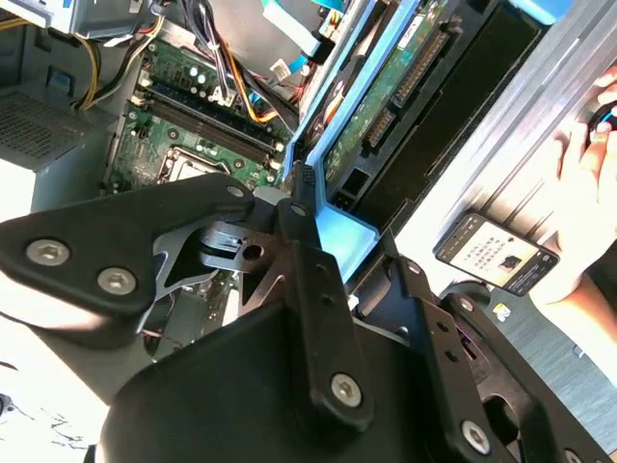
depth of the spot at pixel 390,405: 7 centimeters
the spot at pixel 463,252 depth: 49 centimeters
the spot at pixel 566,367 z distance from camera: 188 centimeters
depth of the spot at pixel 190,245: 10 centimeters
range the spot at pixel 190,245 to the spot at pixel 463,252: 45 centimeters
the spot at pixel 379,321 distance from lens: 12 centimeters
